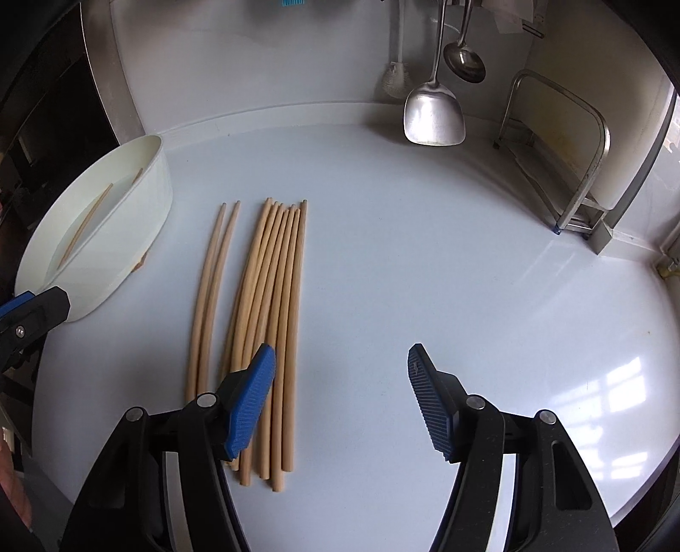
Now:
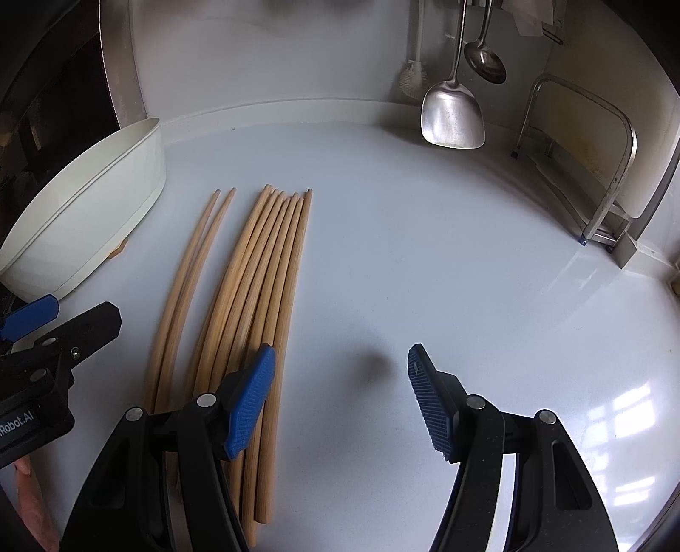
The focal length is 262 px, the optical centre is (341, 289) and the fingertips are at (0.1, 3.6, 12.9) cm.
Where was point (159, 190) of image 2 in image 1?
[170, 203]
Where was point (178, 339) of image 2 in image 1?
[209, 343]
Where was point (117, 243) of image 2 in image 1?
[139, 258]
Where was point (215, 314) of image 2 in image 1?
[239, 319]
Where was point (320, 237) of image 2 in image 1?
[316, 245]
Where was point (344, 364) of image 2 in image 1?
[349, 362]
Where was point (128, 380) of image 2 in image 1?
[168, 380]
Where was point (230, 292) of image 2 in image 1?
[248, 298]
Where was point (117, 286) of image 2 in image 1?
[142, 297]
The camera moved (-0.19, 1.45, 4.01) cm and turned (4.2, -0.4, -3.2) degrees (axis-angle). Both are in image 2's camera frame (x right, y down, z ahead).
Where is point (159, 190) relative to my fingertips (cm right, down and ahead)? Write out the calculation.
Match in image 1: (170, 203)
Lens distortion: too large to triangulate
Depth by eye ≈ 21.5 cm
Right of the camera ≈ -19.4 cm
Down from the camera ≈ -10.6 cm
Offset = (right, down, depth) − fingertips = (-19.4, -10.6, 21.5) − (0.1, 3.6, 12.9) = (-19.5, -14.2, 8.6) cm
Would the fingertips close on that exact spot? no
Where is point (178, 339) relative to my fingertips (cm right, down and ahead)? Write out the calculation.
Match in image 1: (209, 343)
Lens distortion: too large to triangulate
Depth by eye ≈ 13.3 cm
Right of the camera ≈ -9.7 cm
Down from the camera ≈ 3.0 cm
Offset = (right, down, depth) − fingertips = (-9.7, 3.0, 13.3) − (0.1, 3.6, 12.9) = (-9.8, -0.6, 0.4) cm
Would the fingertips close on that exact spot? no
